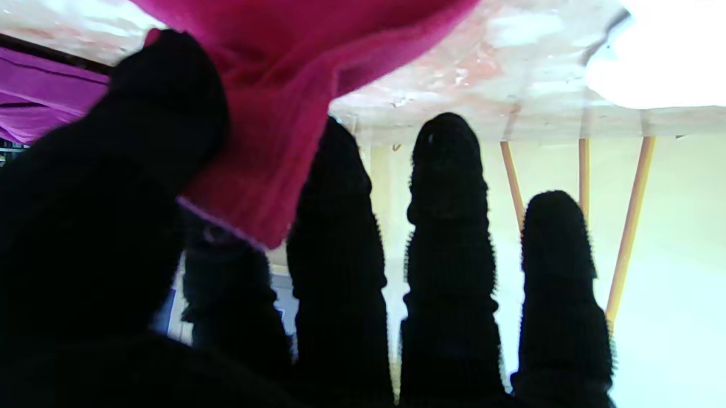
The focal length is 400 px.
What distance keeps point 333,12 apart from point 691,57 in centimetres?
15.4

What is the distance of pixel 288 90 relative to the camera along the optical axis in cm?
9.5

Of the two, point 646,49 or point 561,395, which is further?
point 646,49

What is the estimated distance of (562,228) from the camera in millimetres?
121

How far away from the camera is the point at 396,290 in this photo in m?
0.654

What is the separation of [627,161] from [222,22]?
498mm

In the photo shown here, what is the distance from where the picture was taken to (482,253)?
11.1 cm

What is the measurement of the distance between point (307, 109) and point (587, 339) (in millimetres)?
99

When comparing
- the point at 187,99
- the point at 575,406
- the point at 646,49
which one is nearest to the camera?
the point at 187,99

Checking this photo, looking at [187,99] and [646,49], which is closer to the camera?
[187,99]

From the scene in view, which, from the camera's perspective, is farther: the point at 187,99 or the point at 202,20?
the point at 202,20

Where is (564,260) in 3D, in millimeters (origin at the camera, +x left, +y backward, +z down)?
(-58, -120, 17)

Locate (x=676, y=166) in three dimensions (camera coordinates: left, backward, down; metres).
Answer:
(-0.334, -0.446, -0.039)

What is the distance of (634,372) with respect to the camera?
48.8 cm

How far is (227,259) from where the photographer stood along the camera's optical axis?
0.109m

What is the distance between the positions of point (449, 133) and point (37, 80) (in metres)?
0.234

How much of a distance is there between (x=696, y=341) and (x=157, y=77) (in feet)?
1.877

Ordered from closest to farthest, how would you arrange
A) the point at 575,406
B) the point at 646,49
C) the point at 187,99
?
the point at 187,99 < the point at 575,406 < the point at 646,49

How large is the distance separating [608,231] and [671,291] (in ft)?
0.289

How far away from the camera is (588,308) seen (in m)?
0.118

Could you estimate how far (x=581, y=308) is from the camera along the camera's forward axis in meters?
0.118

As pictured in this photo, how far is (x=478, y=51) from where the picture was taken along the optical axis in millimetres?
193

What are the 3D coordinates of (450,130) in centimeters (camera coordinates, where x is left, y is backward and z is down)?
(-2.3, -11.0, -1.9)
